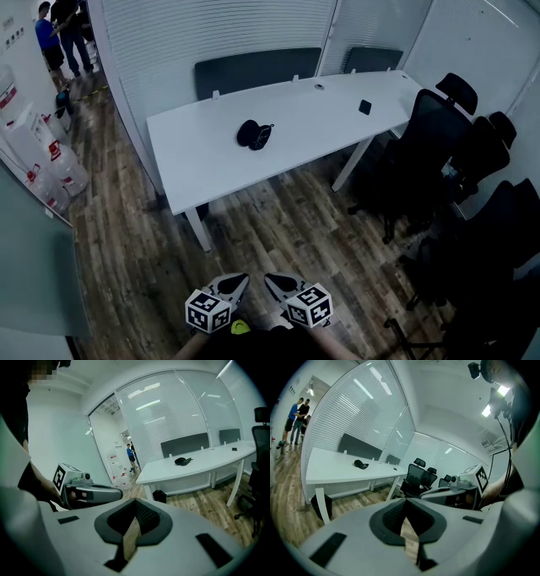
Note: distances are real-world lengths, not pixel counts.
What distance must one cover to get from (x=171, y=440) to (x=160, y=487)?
32.96 inches

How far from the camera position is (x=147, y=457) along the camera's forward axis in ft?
3.281

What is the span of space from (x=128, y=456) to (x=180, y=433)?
2661 mm

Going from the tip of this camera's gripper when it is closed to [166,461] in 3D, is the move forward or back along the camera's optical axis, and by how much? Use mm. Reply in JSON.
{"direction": "forward", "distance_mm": 672}

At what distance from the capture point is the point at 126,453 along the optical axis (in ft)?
9.952

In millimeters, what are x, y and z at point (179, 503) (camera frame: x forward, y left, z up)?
(848, -727, -580)

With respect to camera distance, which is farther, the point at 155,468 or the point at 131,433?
the point at 131,433

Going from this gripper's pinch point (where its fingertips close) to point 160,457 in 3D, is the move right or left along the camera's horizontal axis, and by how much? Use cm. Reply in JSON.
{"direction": "right", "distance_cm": 40.4}

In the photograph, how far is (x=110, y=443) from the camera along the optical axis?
2.123 metres

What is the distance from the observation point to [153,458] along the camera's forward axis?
3.172 ft

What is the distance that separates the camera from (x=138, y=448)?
1005 mm

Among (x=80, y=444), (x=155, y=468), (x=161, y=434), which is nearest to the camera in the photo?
(x=155, y=468)

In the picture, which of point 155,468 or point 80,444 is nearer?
point 155,468

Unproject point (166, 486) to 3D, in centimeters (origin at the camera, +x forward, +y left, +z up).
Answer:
(110.6, -60.2, -35.3)

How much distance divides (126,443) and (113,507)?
138.24 inches

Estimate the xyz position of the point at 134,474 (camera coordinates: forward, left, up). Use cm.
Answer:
(283.2, 3.2, -30.6)

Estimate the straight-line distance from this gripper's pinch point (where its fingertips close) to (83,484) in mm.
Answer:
140

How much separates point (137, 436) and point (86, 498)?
3.363ft

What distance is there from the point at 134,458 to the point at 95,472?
88.56 inches

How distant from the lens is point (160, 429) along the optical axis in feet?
2.657

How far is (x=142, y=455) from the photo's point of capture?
1.017 meters

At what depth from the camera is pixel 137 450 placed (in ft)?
3.345

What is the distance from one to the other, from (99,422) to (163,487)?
272.0 cm

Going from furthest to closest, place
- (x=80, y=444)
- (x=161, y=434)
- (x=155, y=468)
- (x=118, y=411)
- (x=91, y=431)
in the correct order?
(x=118, y=411)
(x=91, y=431)
(x=80, y=444)
(x=161, y=434)
(x=155, y=468)

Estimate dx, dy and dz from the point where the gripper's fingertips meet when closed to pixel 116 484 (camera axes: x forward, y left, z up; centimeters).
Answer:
(164.5, 52.2, -42.1)

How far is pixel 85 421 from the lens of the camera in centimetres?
103.4

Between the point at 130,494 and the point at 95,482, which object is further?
the point at 130,494
